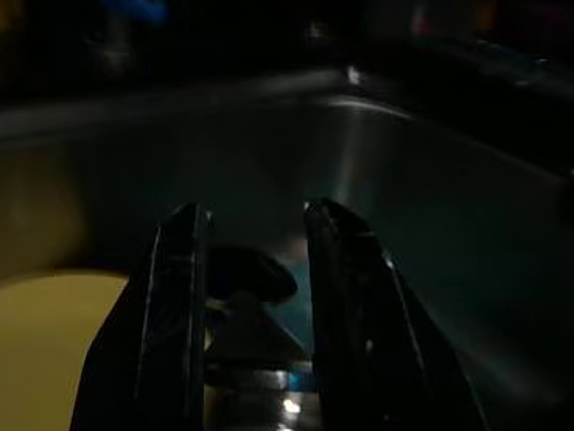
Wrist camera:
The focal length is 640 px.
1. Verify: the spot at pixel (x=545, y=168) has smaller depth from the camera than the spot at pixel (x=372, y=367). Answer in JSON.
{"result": false}
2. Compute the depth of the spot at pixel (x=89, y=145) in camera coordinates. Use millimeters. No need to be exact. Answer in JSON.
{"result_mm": 476}
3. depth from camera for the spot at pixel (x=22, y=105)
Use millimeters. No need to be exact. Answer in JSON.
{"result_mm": 453}
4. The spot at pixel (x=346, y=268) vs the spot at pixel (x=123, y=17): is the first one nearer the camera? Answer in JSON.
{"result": true}
